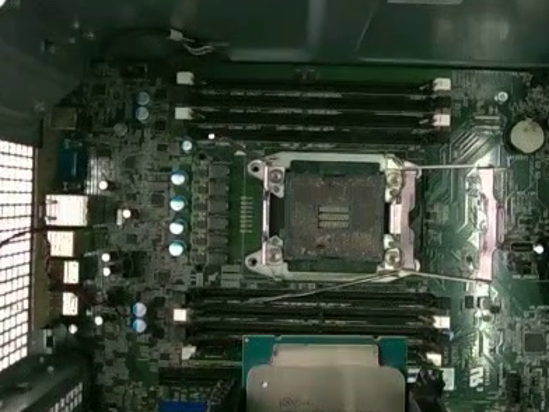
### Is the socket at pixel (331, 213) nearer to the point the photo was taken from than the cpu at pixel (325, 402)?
No

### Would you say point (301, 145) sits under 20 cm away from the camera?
No

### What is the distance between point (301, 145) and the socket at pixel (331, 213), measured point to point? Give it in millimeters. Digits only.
45

